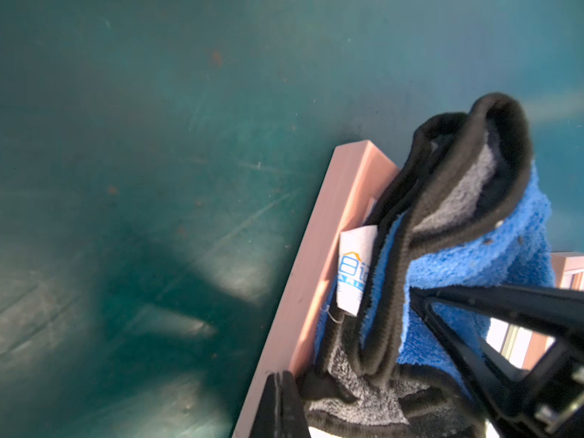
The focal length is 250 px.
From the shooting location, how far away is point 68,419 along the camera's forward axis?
0.239 feet

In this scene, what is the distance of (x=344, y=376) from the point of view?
91mm

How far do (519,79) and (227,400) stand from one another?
0.268m

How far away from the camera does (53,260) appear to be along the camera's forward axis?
2.61 inches

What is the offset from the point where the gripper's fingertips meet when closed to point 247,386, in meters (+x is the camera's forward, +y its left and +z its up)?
(0.012, 0.015, -0.016)

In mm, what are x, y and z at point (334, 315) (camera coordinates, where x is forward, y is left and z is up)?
(92, -16, -34)

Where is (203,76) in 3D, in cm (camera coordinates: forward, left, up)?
(8.0, 2.9, 4.4)

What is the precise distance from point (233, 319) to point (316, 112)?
0.087 meters

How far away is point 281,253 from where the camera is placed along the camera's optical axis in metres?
0.105

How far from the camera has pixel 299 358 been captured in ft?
0.298

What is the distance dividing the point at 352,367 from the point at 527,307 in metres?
0.074

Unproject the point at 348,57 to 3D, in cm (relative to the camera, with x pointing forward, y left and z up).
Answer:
(10.9, -2.4, 6.5)

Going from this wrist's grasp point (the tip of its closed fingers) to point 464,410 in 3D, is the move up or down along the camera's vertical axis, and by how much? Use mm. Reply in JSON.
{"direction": "down", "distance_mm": 25}

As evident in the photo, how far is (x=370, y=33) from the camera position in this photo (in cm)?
11.3

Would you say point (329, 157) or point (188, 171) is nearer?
point (188, 171)

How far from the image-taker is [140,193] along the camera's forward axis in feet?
0.246

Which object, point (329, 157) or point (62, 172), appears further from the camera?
point (329, 157)

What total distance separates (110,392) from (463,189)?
0.137 m

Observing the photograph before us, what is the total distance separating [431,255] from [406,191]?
24mm

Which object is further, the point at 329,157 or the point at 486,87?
the point at 486,87

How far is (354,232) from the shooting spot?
92mm

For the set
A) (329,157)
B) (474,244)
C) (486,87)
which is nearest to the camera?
(474,244)

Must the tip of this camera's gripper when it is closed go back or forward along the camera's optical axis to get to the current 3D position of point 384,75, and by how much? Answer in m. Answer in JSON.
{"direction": "forward", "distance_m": 0.027}

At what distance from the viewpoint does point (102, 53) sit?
0.217ft

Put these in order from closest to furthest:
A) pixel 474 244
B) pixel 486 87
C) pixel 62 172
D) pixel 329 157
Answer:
pixel 62 172
pixel 474 244
pixel 329 157
pixel 486 87

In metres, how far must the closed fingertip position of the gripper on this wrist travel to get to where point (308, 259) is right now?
0.039

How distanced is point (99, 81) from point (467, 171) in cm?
11.9
